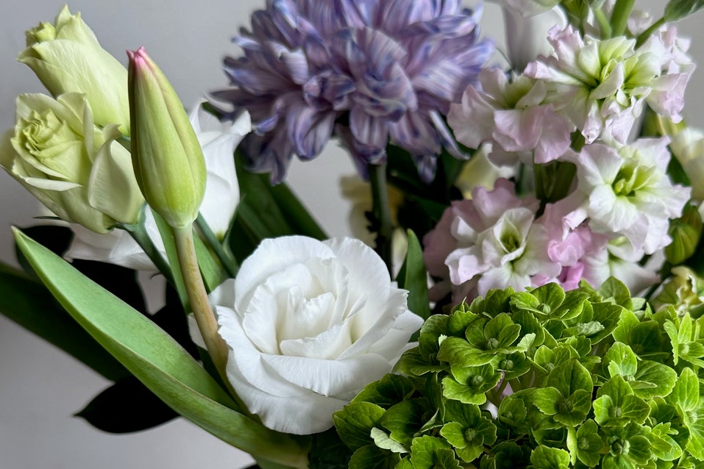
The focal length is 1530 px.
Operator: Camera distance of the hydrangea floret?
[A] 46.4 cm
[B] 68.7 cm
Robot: [A] 46.4 cm
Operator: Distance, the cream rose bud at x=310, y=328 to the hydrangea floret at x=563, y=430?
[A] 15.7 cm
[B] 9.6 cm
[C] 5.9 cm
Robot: [B] 9.6 cm
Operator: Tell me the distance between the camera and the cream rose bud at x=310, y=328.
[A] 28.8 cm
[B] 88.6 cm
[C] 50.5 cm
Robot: [C] 50.5 cm
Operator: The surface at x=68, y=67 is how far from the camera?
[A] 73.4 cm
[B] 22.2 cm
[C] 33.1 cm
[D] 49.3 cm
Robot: [D] 49.3 cm
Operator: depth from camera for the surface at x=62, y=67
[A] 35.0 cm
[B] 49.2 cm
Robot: [B] 49.2 cm
